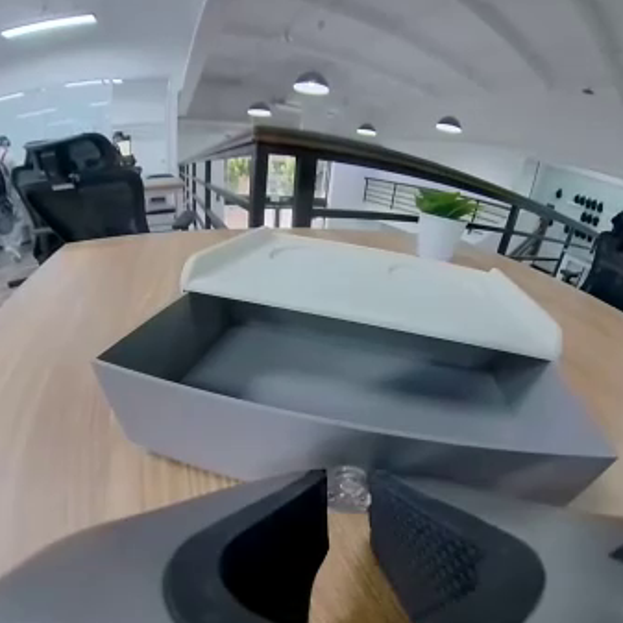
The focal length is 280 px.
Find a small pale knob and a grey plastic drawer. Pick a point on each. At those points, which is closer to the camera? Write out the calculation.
Small pale knob: pixel (346, 485), depth ≈ 9.6 cm
Grey plastic drawer: pixel (311, 402), depth ≈ 17.8 cm
Depths: 9.6 < 17.8
Closer: small pale knob
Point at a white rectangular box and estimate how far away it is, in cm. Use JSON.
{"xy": [366, 287], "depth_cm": 20.0}
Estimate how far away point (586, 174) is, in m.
4.726
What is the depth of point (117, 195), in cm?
78.0
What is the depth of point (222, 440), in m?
0.110
